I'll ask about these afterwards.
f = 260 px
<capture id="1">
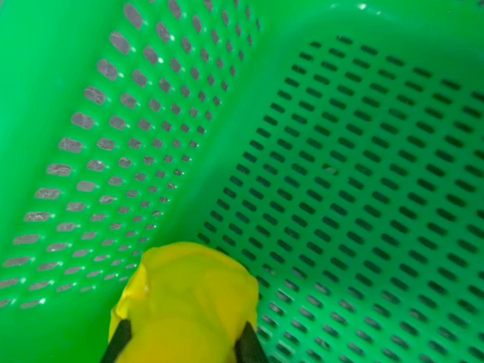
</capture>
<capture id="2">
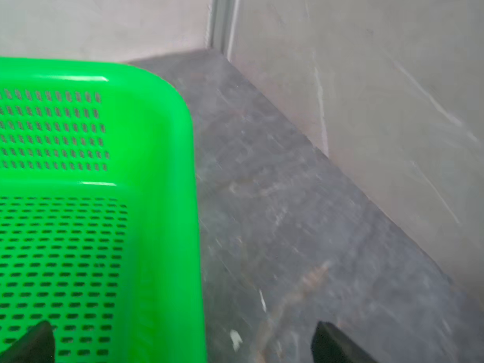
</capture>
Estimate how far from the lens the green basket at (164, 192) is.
About 123 millimetres

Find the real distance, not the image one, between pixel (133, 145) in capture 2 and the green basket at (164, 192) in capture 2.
About 97 millimetres

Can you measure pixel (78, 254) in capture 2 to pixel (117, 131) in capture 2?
About 93 millimetres

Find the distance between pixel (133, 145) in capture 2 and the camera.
About 200 millimetres

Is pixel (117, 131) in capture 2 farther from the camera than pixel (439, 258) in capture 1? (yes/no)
Yes

